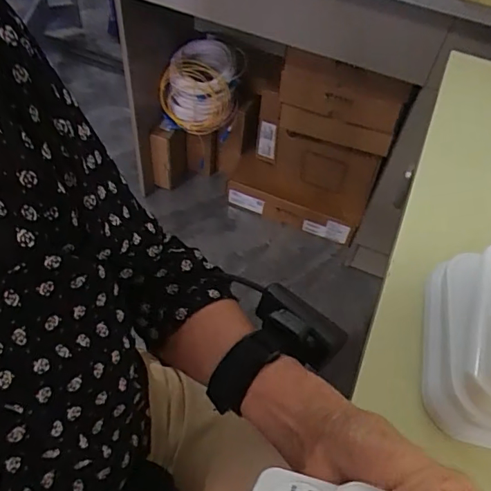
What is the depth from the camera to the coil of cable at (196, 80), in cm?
127.2
